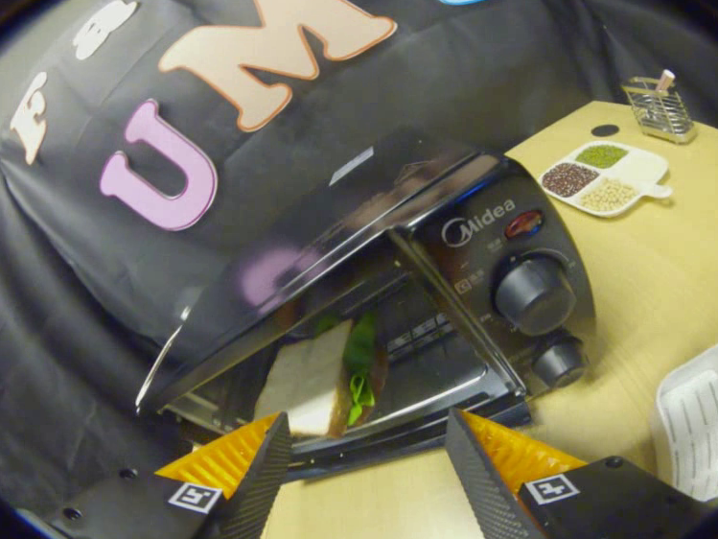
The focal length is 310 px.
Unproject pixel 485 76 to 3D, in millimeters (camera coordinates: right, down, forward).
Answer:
(220, -406, 429)

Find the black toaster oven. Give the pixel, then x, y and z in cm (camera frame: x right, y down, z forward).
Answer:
(516, 260), at (5.6, -0.5, 10.3)

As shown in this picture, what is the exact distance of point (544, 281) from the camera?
0.096m

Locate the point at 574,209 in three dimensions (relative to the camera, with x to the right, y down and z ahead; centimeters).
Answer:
(23.7, -8.1, 28.4)

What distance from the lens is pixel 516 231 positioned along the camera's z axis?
0.097 meters

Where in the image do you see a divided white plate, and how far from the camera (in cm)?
(607,178), 26.8 cm

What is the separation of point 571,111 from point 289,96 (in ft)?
1.779

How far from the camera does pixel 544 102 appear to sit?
0.444 m

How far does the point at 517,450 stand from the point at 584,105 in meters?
0.712

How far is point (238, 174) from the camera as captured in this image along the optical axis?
21.89 inches

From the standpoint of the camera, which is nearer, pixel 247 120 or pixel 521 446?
pixel 521 446

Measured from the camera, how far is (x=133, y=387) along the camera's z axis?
580 mm

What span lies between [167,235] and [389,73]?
1.968 feet

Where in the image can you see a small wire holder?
(660,111)

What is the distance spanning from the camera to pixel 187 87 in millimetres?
427

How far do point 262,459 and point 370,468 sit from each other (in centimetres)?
19.1

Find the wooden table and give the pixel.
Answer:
(688, 269)

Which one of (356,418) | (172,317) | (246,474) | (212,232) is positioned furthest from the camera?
(172,317)

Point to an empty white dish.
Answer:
[707,418]

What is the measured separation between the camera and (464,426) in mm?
111

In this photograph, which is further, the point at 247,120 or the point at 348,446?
the point at 247,120

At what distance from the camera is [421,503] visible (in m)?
0.175
